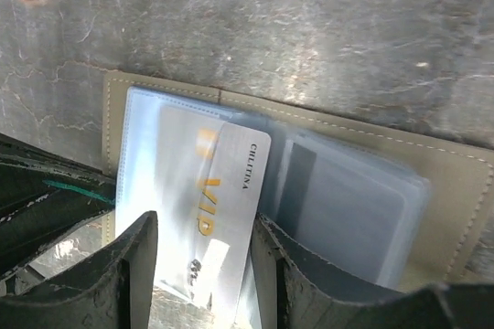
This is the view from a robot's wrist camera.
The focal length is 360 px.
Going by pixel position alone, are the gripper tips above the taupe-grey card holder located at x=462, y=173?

No.

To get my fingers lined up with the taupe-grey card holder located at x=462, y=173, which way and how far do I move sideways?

Right 9 centimeters.

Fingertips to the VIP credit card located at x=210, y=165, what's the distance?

About 2 centimeters.

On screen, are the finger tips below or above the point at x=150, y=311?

Above.

